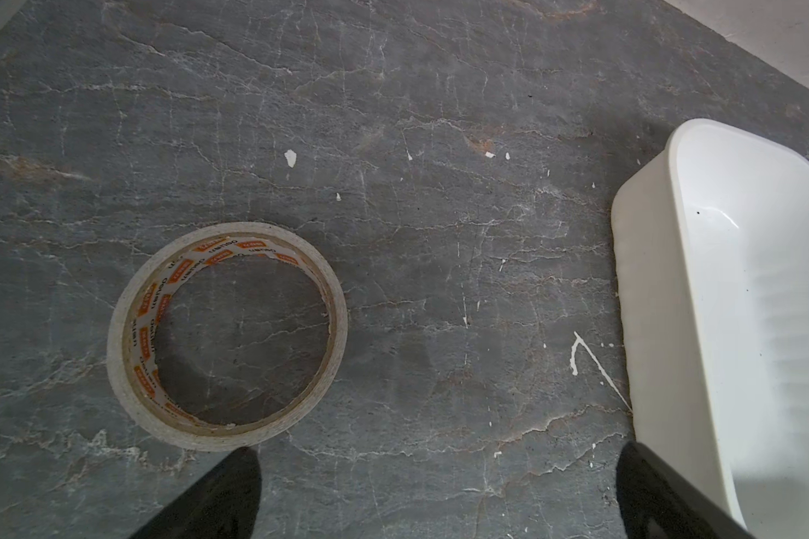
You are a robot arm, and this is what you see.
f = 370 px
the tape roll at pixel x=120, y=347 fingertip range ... 14 centimetres
